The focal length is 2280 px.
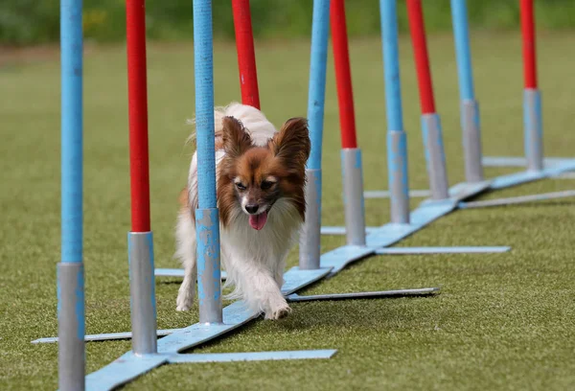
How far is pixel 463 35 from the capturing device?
14.9m

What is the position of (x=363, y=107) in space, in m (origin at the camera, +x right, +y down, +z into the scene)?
(0.84, -0.96, 25.03)

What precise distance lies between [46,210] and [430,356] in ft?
25.2

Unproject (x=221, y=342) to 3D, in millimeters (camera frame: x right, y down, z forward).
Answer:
(-219, 490, 7590)

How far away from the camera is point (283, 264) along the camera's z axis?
862 cm

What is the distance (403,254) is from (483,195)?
147 inches

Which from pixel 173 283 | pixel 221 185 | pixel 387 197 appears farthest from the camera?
pixel 387 197

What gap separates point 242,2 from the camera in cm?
917

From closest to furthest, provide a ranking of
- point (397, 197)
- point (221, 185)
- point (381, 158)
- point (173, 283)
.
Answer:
1. point (221, 185)
2. point (173, 283)
3. point (397, 197)
4. point (381, 158)

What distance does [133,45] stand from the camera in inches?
270

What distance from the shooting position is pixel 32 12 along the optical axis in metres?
43.1

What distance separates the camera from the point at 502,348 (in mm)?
6996

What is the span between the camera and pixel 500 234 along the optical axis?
461 inches

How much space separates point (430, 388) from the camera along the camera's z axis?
617cm

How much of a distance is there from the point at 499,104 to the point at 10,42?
1908 cm

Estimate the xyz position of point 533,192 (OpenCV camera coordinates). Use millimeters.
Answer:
(1563, -21, 14492)

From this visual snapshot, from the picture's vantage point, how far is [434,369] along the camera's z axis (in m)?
6.55

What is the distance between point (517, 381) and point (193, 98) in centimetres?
2259

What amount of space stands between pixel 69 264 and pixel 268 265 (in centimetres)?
238

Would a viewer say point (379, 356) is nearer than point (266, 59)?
Yes

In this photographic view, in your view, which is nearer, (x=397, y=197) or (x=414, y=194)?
(x=397, y=197)

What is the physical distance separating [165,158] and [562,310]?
37.1 feet

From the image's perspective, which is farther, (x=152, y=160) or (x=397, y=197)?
(x=152, y=160)
